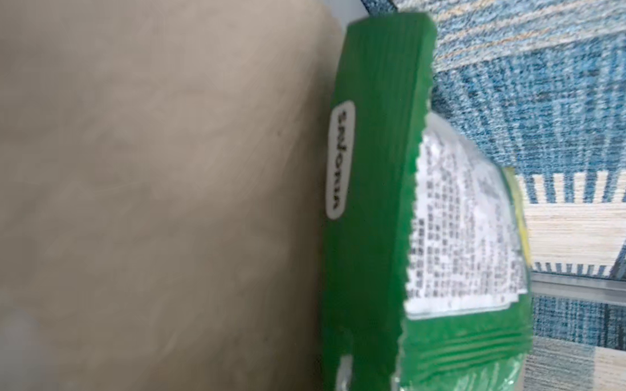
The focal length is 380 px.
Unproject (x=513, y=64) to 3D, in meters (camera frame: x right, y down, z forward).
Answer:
(0.092, -0.055, 0.174)

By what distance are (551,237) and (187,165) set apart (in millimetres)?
457

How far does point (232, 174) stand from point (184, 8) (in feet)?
0.09

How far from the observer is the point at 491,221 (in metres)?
0.11

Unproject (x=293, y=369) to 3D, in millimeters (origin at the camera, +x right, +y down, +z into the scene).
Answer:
(-4, 39, 88)

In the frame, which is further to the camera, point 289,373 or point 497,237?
point 497,237

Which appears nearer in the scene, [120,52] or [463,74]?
[120,52]

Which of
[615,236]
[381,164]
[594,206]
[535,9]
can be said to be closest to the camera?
[381,164]

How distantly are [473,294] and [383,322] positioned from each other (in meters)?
0.04

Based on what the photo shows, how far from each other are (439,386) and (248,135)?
0.235ft

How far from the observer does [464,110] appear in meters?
0.21

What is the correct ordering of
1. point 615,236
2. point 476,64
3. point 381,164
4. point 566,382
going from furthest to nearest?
point 566,382 → point 615,236 → point 476,64 → point 381,164

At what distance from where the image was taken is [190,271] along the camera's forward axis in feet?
0.22

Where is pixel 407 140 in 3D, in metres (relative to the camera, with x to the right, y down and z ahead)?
(0.018, -0.010, 0.073)

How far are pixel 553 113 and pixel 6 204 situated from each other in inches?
9.07

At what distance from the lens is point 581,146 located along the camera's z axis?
22.7 centimetres

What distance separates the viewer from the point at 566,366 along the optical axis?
0.56 metres

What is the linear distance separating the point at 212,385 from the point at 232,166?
3.8 centimetres

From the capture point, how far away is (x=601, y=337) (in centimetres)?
55.1

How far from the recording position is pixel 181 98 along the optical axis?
6.7 centimetres

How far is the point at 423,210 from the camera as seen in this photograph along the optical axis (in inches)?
3.14

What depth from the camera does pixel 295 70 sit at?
0.297 ft

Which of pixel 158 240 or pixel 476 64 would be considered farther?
pixel 476 64
